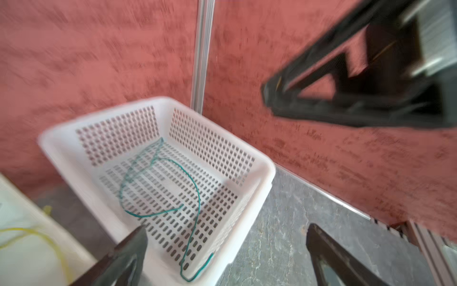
- Is the slotted basket near [92, 147] less than 7.8 inches away from the gripper tips or not?
- no
